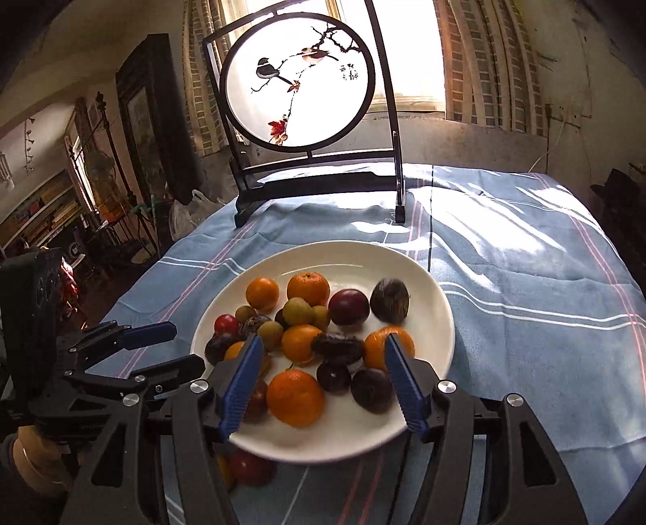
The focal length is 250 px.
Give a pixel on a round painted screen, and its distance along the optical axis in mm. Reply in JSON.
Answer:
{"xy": [299, 81], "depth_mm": 355}

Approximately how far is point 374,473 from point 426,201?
17.65 inches

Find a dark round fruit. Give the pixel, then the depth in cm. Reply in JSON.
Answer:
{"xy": [390, 301], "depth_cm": 22.1}

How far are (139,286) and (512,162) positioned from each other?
1.36 m

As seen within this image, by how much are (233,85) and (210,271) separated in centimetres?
37.3

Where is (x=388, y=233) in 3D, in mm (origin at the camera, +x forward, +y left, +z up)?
(385, -101, 67)

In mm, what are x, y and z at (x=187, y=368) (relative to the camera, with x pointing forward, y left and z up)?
(139, 92, -62)

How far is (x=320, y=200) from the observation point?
1.729 feet

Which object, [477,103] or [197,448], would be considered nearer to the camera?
[197,448]

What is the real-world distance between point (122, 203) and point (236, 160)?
86.85 inches

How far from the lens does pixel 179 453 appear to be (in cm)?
4.4

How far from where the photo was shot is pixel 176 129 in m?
1.18

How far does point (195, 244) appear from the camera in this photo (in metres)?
0.47

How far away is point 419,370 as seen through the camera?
3.54 inches

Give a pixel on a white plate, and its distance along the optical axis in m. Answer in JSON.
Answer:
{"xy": [343, 246], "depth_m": 0.312}

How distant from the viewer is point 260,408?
0.17m

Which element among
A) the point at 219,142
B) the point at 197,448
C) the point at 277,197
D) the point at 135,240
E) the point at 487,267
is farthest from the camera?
the point at 135,240

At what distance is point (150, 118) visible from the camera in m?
1.05

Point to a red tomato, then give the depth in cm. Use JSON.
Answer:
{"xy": [250, 467], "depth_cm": 13.3}

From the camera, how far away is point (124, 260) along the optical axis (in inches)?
87.29

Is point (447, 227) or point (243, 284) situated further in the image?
point (447, 227)
